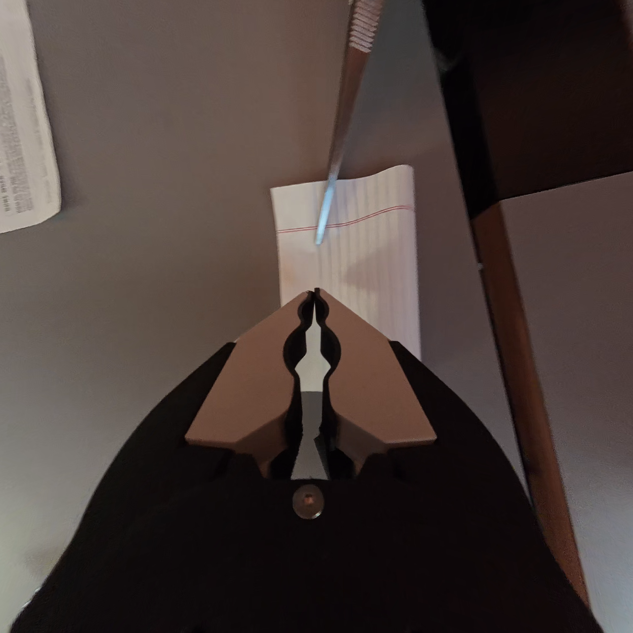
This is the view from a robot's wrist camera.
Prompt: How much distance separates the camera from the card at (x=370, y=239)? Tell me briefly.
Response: 169 mm or so.

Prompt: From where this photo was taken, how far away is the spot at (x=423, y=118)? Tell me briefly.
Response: Around 168 mm.

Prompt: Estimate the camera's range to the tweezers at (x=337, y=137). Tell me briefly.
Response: Maybe 150 mm.

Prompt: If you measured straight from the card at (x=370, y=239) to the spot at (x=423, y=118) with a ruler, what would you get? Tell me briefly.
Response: The distance is about 84 mm.

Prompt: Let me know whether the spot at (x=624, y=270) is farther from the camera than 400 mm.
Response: no

